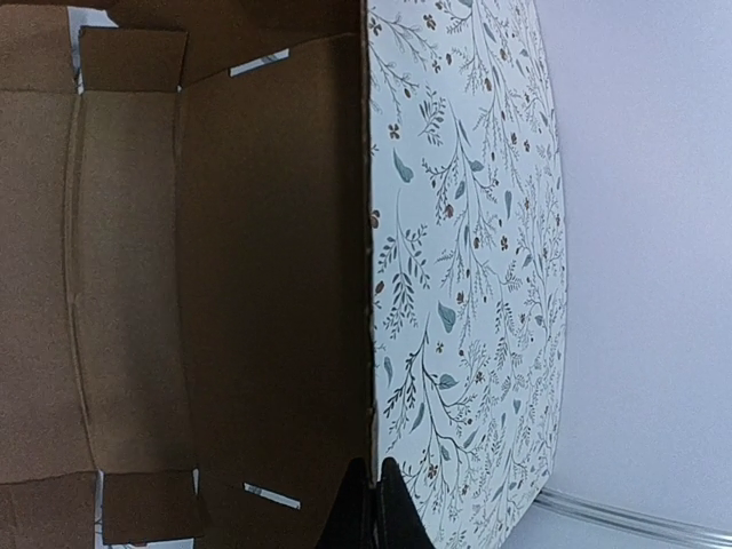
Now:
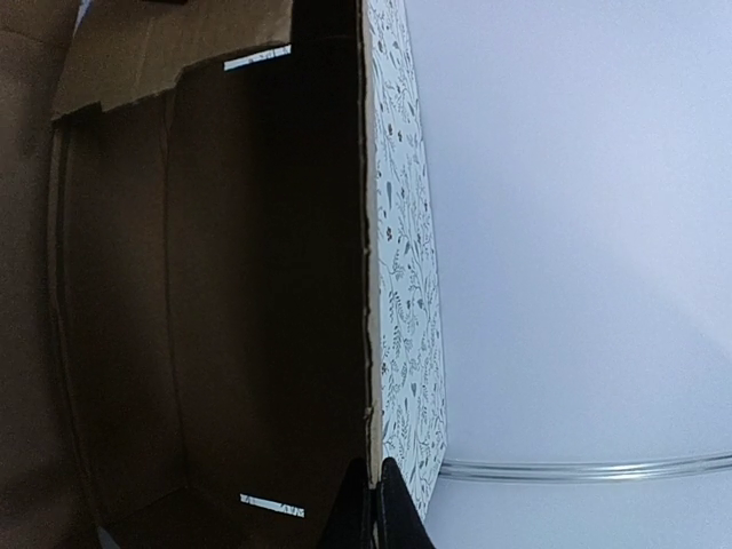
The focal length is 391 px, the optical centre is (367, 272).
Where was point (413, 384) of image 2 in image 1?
[516, 401]
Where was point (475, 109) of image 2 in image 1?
[611, 120]
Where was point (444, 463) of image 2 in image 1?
[543, 492]
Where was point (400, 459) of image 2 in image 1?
[484, 473]
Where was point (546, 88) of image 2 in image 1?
[683, 98]
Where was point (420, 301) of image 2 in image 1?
[539, 317]
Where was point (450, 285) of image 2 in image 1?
[578, 306]
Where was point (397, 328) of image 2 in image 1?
[504, 340]
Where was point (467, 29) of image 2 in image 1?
[599, 34]
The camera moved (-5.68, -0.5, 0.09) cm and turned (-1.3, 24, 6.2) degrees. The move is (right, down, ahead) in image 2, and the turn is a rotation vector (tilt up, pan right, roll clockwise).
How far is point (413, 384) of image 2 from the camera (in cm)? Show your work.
In image 1: (516, 401)
Lens distortion: too large to triangulate
Depth ~ 50.3 cm
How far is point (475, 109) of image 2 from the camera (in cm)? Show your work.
In image 1: (611, 120)
Lens distortion: too large to triangulate
Depth ~ 56.3 cm
